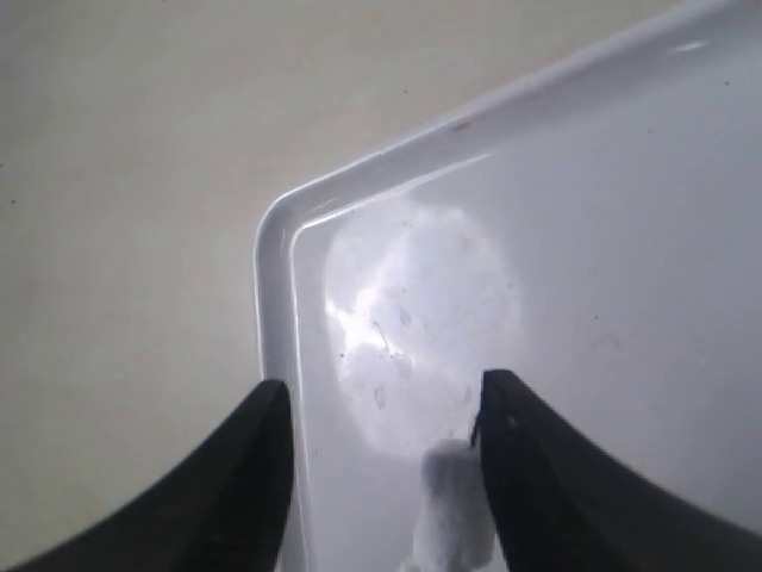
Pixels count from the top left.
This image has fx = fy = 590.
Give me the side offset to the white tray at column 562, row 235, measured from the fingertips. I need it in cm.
6.3 to the right

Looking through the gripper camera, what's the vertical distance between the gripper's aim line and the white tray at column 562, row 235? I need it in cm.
1.1 up

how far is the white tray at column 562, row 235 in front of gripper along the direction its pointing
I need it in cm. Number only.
9.2

